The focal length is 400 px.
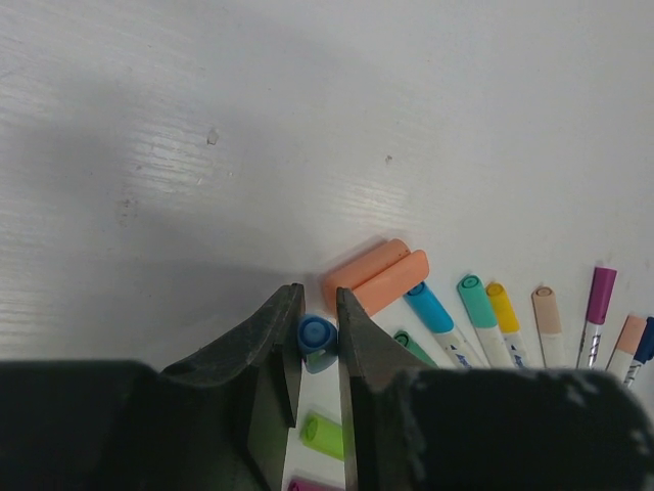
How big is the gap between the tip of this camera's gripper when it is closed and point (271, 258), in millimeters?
23

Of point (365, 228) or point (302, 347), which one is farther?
point (365, 228)

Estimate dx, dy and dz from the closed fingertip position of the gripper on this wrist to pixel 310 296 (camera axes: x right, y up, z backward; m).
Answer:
(-0.004, -0.003, -0.016)

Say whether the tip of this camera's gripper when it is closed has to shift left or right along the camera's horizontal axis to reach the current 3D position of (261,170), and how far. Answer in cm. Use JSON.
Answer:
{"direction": "left", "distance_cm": 2.1}

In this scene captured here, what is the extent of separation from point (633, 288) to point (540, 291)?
0.446 ft

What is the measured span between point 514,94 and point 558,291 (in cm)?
13.5

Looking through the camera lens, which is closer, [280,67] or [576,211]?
[280,67]

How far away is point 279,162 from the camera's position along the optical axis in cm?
14.7

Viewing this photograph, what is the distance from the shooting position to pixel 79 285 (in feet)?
0.401

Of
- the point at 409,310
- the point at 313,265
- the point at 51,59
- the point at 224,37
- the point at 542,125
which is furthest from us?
the point at 542,125

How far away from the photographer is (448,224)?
0.198m

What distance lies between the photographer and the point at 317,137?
0.503ft

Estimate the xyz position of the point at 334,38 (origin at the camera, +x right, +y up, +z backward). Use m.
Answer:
(0.001, 0.079, -0.149)

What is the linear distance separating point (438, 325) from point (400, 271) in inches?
1.94

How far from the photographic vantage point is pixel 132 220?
4.97 inches

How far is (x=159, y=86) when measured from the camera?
0.123m

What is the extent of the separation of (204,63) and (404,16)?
86 mm

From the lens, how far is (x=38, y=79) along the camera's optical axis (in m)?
0.108

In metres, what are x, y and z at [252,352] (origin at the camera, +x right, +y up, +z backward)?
(-0.016, -0.022, -0.084)

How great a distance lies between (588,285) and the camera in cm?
28.2

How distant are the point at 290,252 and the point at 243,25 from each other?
0.081 meters

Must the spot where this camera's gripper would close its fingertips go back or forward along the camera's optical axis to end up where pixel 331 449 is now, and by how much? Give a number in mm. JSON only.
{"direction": "forward", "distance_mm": 27}

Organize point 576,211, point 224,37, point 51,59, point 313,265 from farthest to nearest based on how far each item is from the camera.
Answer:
point 576,211, point 313,265, point 224,37, point 51,59

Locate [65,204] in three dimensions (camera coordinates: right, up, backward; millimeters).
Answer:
(-78, 13, -116)

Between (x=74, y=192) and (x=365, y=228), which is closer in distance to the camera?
(x=74, y=192)

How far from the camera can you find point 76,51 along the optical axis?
0.111 metres

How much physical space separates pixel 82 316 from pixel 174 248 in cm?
3.5
